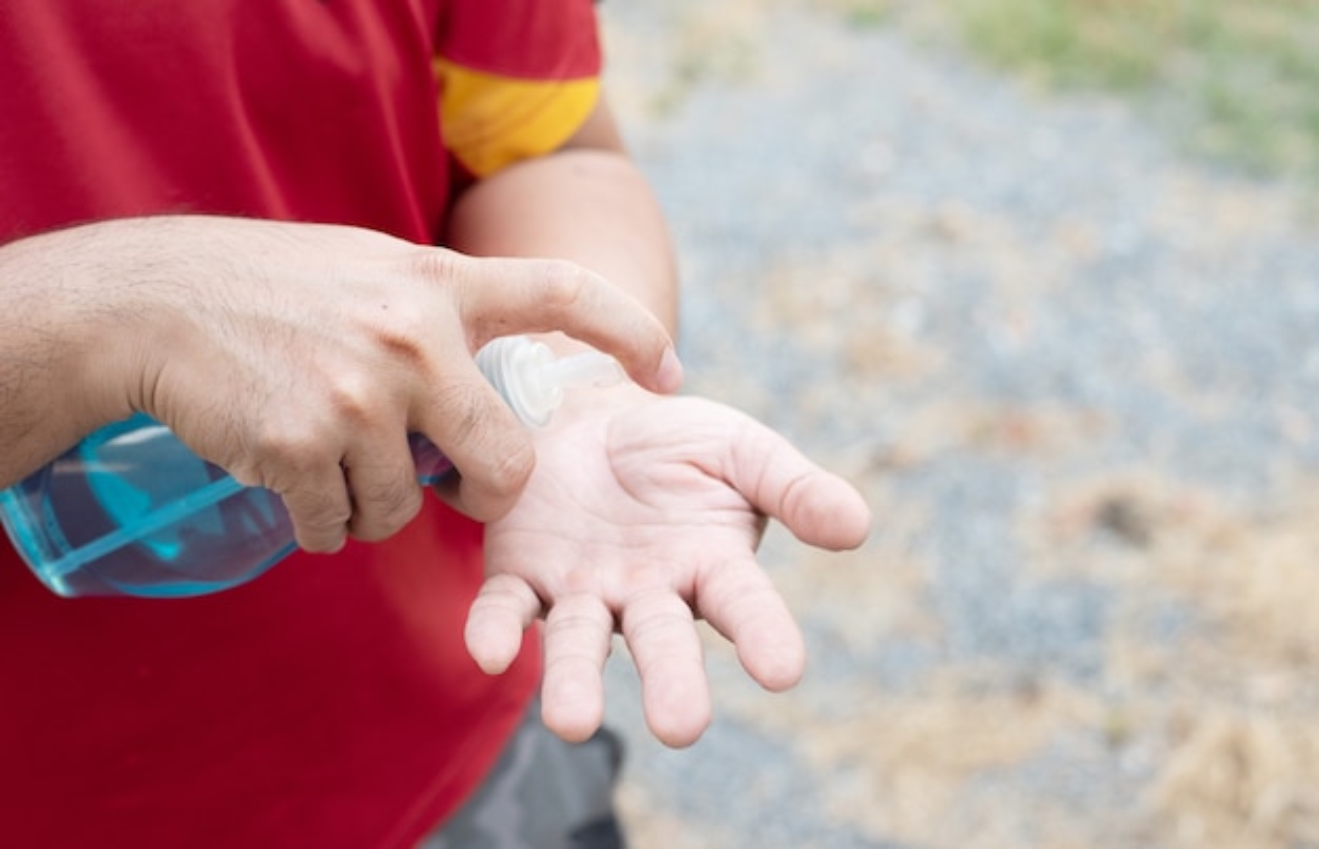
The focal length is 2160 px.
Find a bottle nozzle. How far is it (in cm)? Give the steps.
Position in the image: (540, 376)
Endpoints: (481, 371), (620, 378)
Size in the image = √((620 - 481)² + (378 - 371)²) = 139 px
True size ≈ 4.0 cm
Distance = focal length × true size / size in the image = 2160 × 4.0 / 139 = 62.2 cm
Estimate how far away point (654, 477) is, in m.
0.663
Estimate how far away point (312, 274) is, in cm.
57.3
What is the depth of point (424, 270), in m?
0.582
